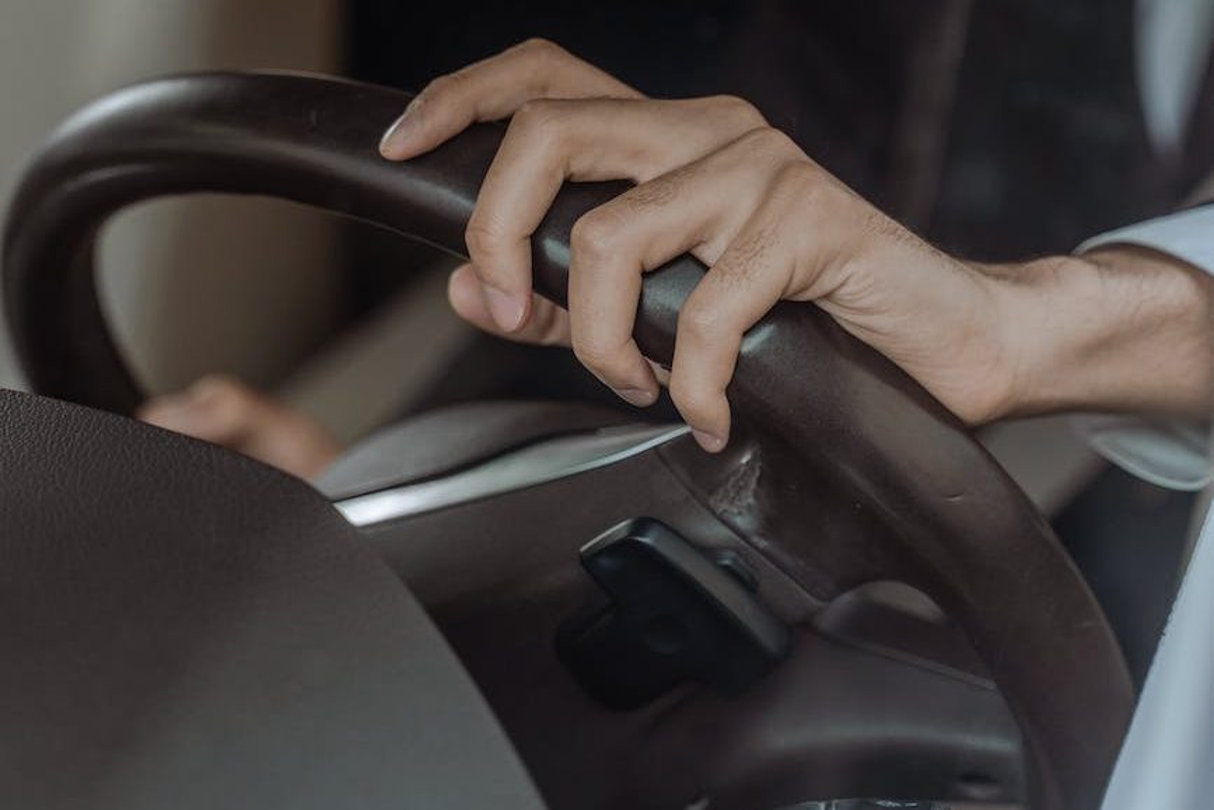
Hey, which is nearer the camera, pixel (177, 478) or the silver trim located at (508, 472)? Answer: Looking at pixel (177, 478) and the silver trim located at (508, 472), what sits nearer the lens is pixel (177, 478).
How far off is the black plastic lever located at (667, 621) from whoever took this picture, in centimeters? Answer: The black plastic lever located at (667, 621) appears at a camera distance of 69.0 centimeters.
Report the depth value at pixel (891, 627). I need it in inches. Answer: The estimated depth of pixel (891, 627) from the camera is 30.1 inches.
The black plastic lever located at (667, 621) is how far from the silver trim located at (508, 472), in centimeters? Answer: The distance of the silver trim located at (508, 472) from the black plastic lever located at (667, 621) is about 8.4 centimeters.
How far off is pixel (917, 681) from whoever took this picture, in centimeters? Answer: The distance from the camera to pixel (917, 681) is 74.6 centimeters.
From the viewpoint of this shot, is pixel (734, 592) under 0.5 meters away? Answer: no
